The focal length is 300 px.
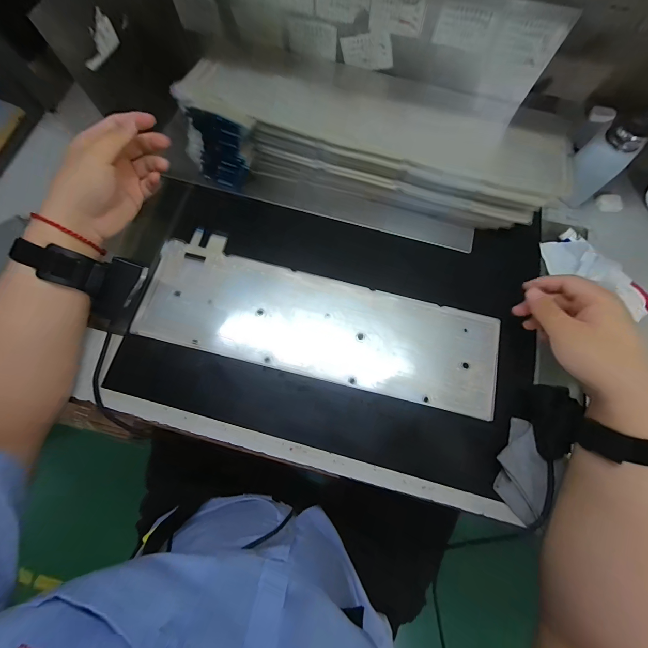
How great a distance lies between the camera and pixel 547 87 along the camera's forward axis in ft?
1.685

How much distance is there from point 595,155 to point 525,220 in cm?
12.5

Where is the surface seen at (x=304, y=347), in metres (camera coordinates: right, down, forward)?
(-0.023, 0.028, 0.355)

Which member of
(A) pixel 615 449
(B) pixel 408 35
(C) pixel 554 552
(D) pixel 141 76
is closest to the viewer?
(A) pixel 615 449

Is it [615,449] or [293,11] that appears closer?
[615,449]

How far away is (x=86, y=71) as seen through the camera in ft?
1.073

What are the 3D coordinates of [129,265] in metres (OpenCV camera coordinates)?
(-0.217, -0.065, 0.334)

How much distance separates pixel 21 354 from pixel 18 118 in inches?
16.50

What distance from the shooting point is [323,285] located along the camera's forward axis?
14.83 inches

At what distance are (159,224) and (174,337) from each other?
0.164m

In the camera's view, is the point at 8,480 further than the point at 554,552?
No

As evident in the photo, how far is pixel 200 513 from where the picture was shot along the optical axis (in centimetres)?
45.0

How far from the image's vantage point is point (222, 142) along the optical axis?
0.361m

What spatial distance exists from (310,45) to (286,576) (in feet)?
1.963

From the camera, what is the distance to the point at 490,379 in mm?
347

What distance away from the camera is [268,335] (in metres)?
0.361

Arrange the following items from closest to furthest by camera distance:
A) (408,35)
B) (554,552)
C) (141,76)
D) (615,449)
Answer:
(615,449) < (554,552) < (408,35) < (141,76)

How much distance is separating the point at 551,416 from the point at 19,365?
1.738 ft

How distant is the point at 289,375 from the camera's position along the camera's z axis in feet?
1.133

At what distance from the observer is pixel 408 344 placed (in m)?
0.357

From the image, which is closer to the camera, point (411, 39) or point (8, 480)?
point (8, 480)

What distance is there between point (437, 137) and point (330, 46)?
180 mm

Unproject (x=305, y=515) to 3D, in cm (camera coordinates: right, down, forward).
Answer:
(-2.9, 29.2, 45.7)
